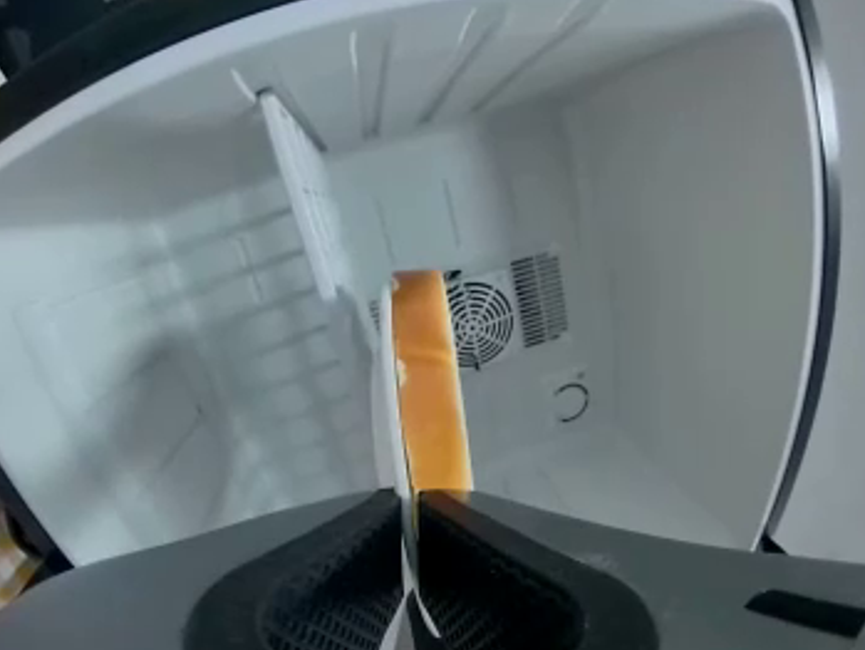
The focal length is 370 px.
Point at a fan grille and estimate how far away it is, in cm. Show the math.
Pixel: (482, 311)
Endpoints: (476, 280), (488, 364)
Apparent size = sqrt((488 - 476)^2 + (364 - 280)^2) = 85 px
True size ≈ 8.0 cm
Distance = focal length * true size / apparent size = 370 * 8.0 / 85 = 34.8 cm
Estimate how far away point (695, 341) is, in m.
0.226
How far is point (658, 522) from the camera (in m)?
0.257
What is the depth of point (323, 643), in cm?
6.7
